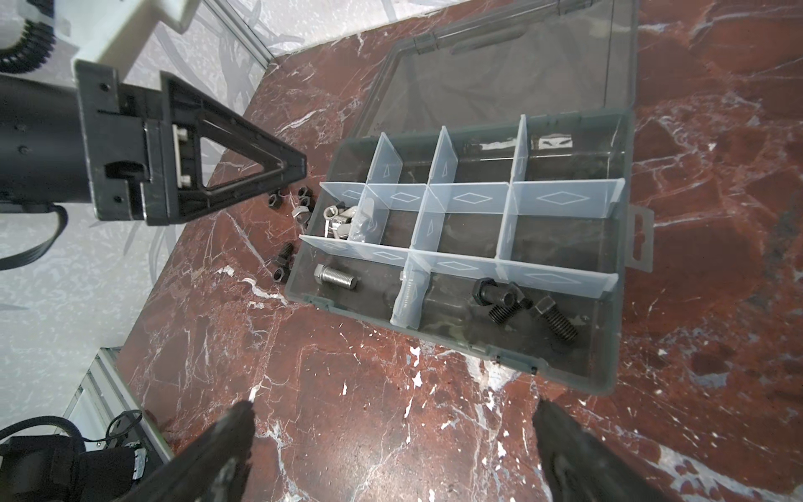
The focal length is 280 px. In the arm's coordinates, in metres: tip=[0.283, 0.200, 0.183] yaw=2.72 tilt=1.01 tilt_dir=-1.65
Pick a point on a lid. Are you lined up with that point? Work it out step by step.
Lid: at (539, 58)
Where the gripper would land if lowered vertically: (488, 404)
Error right in the image ≈ 0.111 m
Error up in the image ≈ 0.331 m
Image right, in the arm's axes = (cos(yaw), sin(yaw)) = (cos(2.72), sin(2.72)) = (-0.912, 0.409)
Image up, in the arm's axes = (-sin(yaw), cos(yaw)) = (-0.409, -0.912)
Move = error right × image right + error up × image up = 0.111 × (-0.912, 0.409) + 0.331 × (-0.409, -0.912) = (-0.237, -0.256) m
New position = tip + move = (0.283, 0.200) + (-0.237, -0.256) = (0.046, -0.056) m
Distance to move = √((-0.237)² + (-0.256)²) = 0.349 m
Lined up (within 0.02 m)? 0.349 ≥ 0.02, so no
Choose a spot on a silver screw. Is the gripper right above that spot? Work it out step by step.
Silver screw: at (324, 274)
Where the gripper would land if lowered vertically: (488, 404)
Error right in the image ≈ -0.164 m
Error up in the image ≈ 0.131 m
Image right, in the arm's axes = (cos(yaw), sin(yaw)) = (cos(2.72), sin(2.72)) = (-0.912, 0.409)
Image up, in the arm's axes = (-sin(yaw), cos(yaw)) = (-0.409, -0.912)
Move = error right × image right + error up × image up = -0.164 × (-0.912, 0.409) + 0.131 × (-0.409, -0.912) = (0.096, -0.187) m
New position = tip + move = (0.283, 0.200) + (0.096, -0.187) = (0.379, 0.013) m
Distance to move = √(0.096² + (-0.187)²) = 0.210 m
Lined up (within 0.02 m)? 0.210 ≥ 0.02, so no
